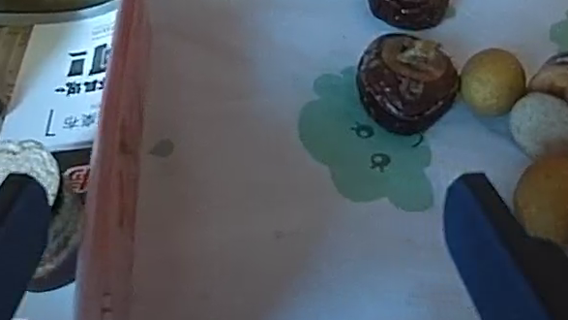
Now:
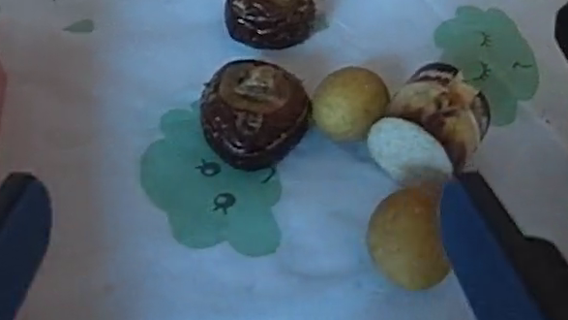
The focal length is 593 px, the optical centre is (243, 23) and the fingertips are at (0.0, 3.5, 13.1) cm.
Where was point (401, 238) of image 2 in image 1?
[551, 197]
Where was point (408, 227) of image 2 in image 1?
[557, 187]
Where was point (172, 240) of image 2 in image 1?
[336, 193]
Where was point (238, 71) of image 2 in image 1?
[400, 41]
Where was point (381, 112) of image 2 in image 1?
[524, 90]
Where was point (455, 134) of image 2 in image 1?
out of view
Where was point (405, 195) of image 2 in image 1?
[550, 162]
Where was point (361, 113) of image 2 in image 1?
[506, 90]
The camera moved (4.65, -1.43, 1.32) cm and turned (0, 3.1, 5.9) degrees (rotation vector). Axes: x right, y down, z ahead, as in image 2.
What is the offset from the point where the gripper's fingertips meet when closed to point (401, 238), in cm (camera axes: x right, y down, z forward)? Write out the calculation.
In image 1: (551, 197)
Lens distortion: too large to triangulate
Depth ~ 14.5 cm
Right of the camera ~ 4.1 cm
Down from the camera ~ 5.6 cm
From the fingertips = (right, down, depth) - fingertips = (4.1, 5.6, 14.5) - (0.0, 3.5, 13.1) = (4.1, 2.1, 1.4) cm
Between the fingers? no
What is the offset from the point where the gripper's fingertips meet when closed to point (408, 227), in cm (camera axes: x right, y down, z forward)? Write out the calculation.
In image 1: (557, 187)
Lens distortion: too large to triangulate
Depth ~ 14.6 cm
Right of the camera ~ 4.4 cm
Down from the camera ~ 5.4 cm
From the fingertips = (right, down, depth) - fingertips = (4.4, 5.4, 14.6) - (0.0, 3.5, 13.1) = (4.4, 1.9, 1.5) cm
Between the fingers? no
